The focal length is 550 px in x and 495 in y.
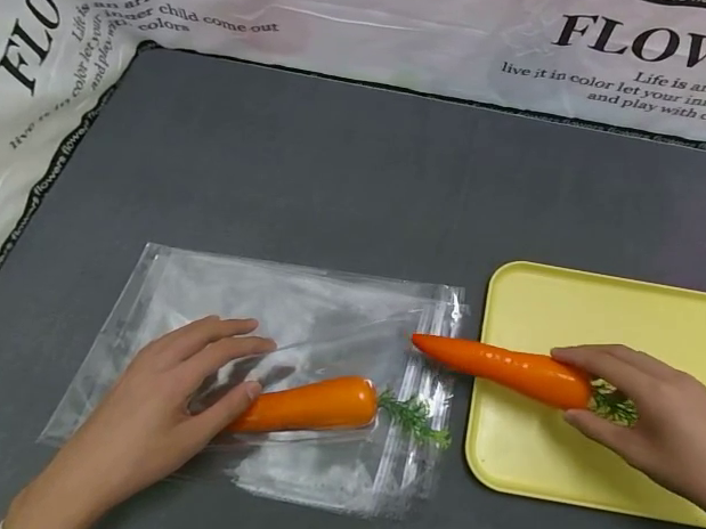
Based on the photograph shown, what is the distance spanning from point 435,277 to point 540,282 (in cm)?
9.9

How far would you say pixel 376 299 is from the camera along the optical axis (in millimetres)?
514

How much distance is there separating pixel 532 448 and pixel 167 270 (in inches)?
14.52

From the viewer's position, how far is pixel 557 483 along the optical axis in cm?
45.1

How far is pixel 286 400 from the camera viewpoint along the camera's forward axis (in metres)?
0.468

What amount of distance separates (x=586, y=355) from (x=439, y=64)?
1.234ft

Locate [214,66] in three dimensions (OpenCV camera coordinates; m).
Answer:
(-0.160, -0.257, 0.660)

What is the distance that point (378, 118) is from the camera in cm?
62.0

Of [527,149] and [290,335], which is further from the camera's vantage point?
[527,149]

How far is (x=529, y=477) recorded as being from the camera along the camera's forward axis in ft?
1.489

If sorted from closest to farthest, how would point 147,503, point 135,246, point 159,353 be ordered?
1. point 159,353
2. point 147,503
3. point 135,246

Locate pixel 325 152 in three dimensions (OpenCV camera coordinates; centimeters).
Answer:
(-2.8, -13.2, 59.3)

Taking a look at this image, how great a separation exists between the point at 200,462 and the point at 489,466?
236mm

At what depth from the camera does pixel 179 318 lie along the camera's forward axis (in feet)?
1.692

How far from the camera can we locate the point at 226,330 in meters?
0.451

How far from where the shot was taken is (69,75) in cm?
54.2

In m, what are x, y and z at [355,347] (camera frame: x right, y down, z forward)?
(0.003, 0.078, 0.485)

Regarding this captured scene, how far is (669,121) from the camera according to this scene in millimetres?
577

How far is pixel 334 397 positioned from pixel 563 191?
0.329 m

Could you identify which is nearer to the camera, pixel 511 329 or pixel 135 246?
pixel 511 329

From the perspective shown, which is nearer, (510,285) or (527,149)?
(510,285)

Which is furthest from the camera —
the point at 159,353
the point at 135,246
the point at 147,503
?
the point at 135,246

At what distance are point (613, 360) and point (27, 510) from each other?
0.380 m
